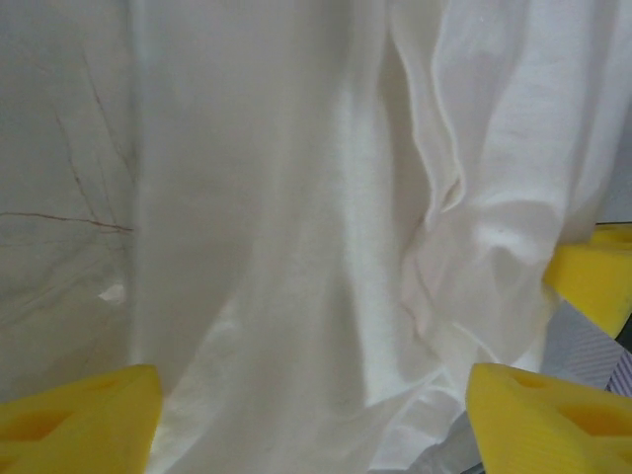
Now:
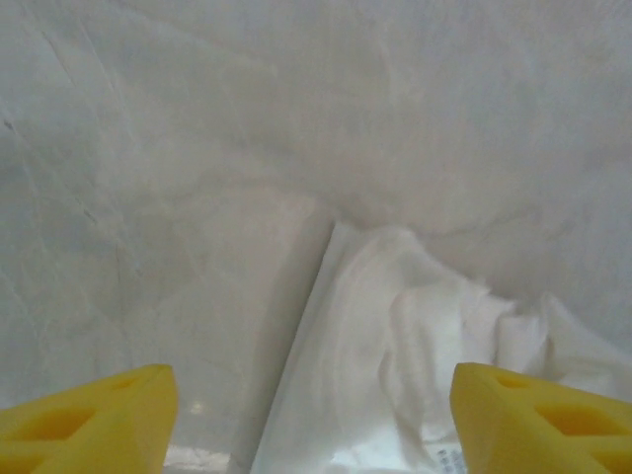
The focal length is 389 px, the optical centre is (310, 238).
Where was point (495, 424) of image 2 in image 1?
on the gripper
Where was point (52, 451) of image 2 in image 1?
on the gripper
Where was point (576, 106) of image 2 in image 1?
out of view
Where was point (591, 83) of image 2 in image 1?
out of view
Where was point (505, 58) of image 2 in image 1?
out of view
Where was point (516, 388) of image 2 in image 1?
on the gripper
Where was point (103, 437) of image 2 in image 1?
on the gripper
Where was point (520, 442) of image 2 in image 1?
on the gripper
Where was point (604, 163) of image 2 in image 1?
out of view
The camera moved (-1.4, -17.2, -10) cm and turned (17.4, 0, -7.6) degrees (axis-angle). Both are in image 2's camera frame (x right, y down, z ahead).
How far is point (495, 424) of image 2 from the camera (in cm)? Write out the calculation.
In image 1: it moves with the camera, so can't triangulate
Estimated depth ≈ 7.4 cm
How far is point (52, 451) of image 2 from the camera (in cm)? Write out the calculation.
In image 1: it moves with the camera, so can't triangulate
Estimated depth ≈ 5.8 cm
